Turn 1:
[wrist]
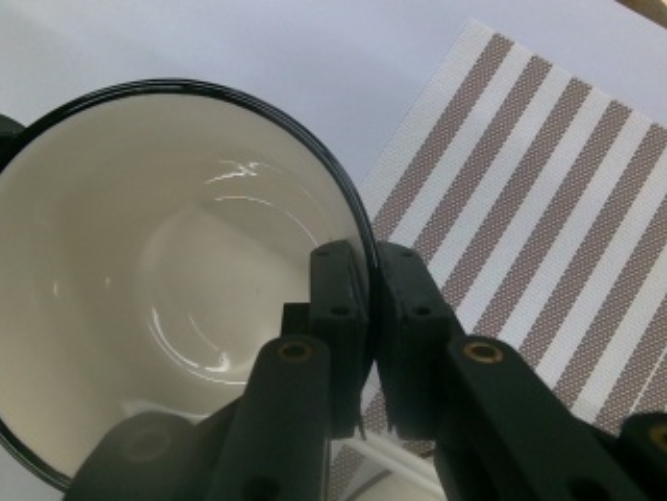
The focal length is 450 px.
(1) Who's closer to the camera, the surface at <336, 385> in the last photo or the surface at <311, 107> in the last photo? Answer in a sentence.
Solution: Between the surface at <336, 385> in the last photo and the surface at <311, 107> in the last photo, the lens is nearest to the surface at <336, 385> in the last photo.
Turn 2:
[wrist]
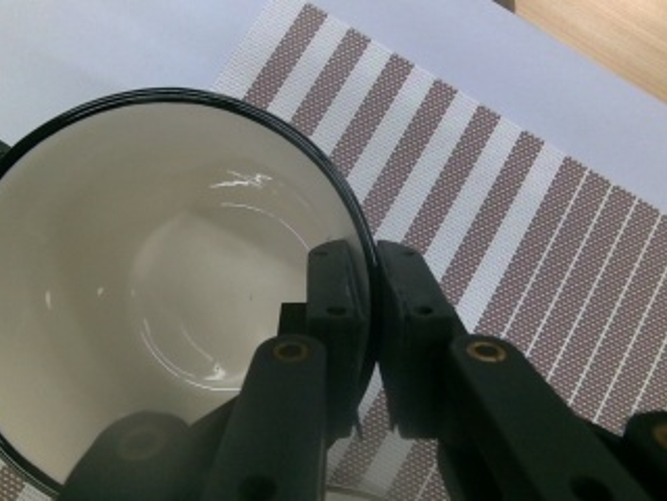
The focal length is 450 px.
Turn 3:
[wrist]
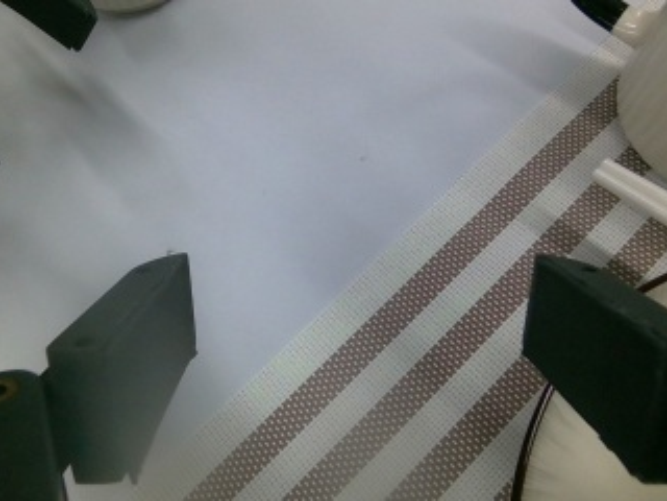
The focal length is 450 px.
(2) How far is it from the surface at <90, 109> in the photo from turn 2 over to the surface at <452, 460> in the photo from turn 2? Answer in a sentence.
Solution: The distance of the surface at <90, 109> in the photo from turn 2 from the surface at <452, 460> in the photo from turn 2 is about 8.4 centimeters.
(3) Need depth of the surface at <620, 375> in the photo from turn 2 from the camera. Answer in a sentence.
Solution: Seen from the camera, the surface at <620, 375> in the photo from turn 2 lies at a depth of 20.0 centimeters.
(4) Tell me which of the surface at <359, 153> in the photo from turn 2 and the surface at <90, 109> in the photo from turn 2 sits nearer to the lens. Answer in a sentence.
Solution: Depth-wise, of the surface at <359, 153> in the photo from turn 2 and the surface at <90, 109> in the photo from turn 2, the nearer is the surface at <90, 109> in the photo from turn 2.
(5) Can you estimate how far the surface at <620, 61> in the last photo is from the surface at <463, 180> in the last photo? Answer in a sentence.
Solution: The segment joining the surface at <463, 180> in the last photo and the surface at <620, 61> in the last photo has a length of 8.8 centimeters.
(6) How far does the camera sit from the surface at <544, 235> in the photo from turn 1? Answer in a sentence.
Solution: The surface at <544, 235> in the photo from turn 1 appears at a camera distance of 22.5 centimeters.
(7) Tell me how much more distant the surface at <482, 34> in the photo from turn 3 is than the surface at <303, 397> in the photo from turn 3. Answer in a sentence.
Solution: The range offset of the surface at <482, 34> in the photo from turn 3 beyond the surface at <303, 397> in the photo from turn 3 is 4.6 centimeters.
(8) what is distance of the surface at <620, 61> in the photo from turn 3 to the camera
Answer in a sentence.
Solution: The range from the camera to the surface at <620, 61> in the photo from turn 3 is 19.5 centimeters.
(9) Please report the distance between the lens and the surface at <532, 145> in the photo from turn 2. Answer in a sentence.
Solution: In camera coordinates, the surface at <532, 145> in the photo from turn 2 has a depth of 20.8 centimeters.
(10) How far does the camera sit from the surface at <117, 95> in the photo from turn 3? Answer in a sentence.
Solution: The surface at <117, 95> in the photo from turn 3 is at a depth of 21.6 centimeters.
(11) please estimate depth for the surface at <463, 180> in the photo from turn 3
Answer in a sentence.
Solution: Judging by eye, the surface at <463, 180> in the photo from turn 3 is 18.3 centimeters from the camera.
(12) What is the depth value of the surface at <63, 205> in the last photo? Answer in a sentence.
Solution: Relative to the camera, the surface at <63, 205> in the last photo sits at a depth of 19.8 centimeters.
